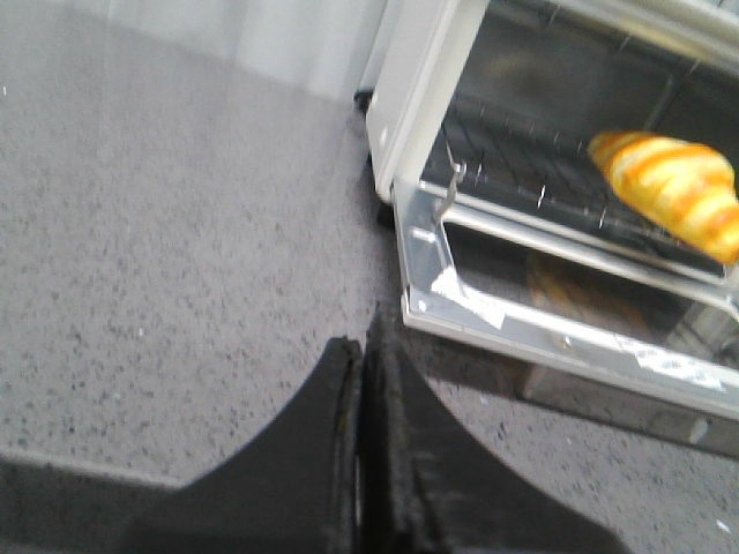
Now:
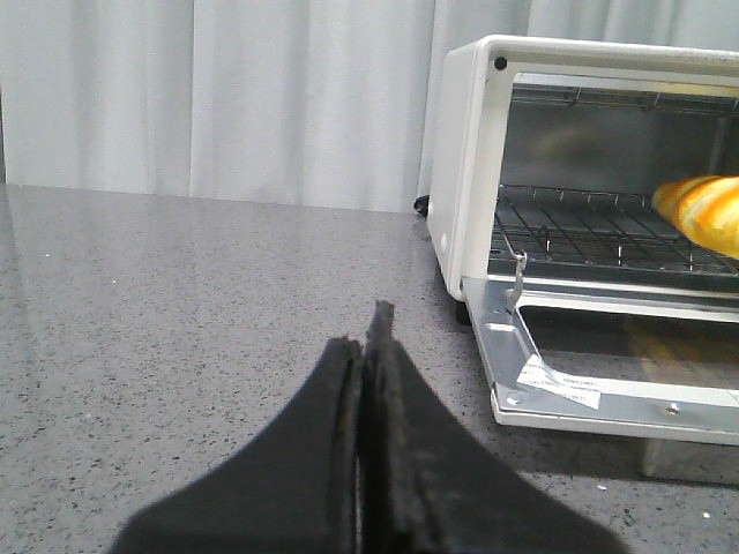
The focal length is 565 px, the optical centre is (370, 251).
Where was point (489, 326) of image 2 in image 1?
[412, 232]
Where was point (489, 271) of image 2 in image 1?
[422, 179]
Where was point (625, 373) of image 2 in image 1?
[522, 301]
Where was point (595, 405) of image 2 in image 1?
[498, 325]
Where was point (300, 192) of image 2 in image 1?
[236, 48]
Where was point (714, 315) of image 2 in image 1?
[612, 266]
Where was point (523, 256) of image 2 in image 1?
[462, 169]
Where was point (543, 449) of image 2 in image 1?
[436, 356]
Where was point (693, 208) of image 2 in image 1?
[627, 161]
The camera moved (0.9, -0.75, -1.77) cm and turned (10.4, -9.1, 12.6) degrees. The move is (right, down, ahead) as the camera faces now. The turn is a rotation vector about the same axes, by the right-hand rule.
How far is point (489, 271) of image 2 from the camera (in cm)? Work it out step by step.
In image 1: (422, 179)
Lens distortion: small
Without the rotation = (422, 179) rotated by (-10.4, 9.1, -12.6) degrees = (507, 261)
Shift in x = 507 - 489 = 18 px
Pixels from centre = 507 - 370 = 137 px
Depth = (focal length * move right - pixels from centre * move ahead) / shift = (565 * 0.9 - 137 * (-1.77)) / 18 = (508.5 - (-242.49)) / 18 = 750.99 / 18 = 41.7 cm
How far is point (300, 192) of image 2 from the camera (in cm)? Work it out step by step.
In image 1: (236, 48)
Lens distortion: small
Without the rotation = (236, 48) rotated by (-10.4, 9.1, -12.6) degrees = (304, 183)
Shift in y = 183 - 192 = -9 px, too small to triangulate
Estimated depth: about 77.8 cm
